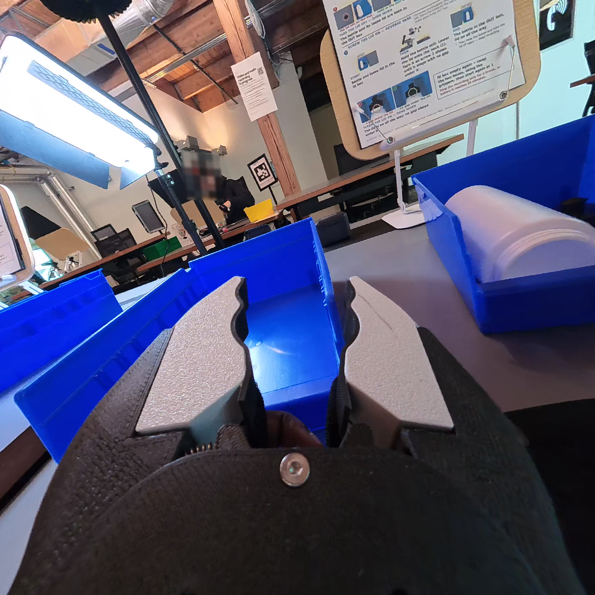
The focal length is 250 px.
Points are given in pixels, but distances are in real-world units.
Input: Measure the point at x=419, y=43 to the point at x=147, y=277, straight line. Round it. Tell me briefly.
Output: Roughly 229 centimetres.
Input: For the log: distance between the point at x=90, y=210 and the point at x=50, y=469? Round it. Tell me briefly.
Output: Roughly 610 centimetres.
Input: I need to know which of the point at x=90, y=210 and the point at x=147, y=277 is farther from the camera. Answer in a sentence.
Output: It would be the point at x=90, y=210.
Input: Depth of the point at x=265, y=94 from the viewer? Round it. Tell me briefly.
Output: Around 229 centimetres.
